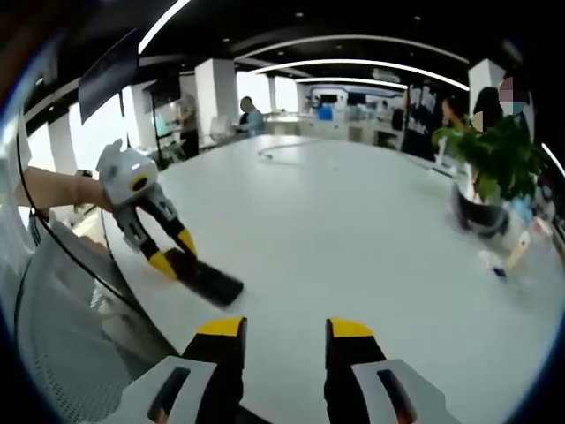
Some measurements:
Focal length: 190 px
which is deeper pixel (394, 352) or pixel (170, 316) Pixel (170, 316)
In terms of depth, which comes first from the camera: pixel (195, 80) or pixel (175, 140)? Pixel (175, 140)
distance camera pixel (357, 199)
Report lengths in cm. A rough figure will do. 40 cm
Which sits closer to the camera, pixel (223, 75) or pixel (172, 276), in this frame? Pixel (172, 276)
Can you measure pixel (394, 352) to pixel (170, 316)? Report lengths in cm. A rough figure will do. 26 cm
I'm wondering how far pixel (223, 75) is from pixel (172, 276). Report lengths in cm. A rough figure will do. 438 cm
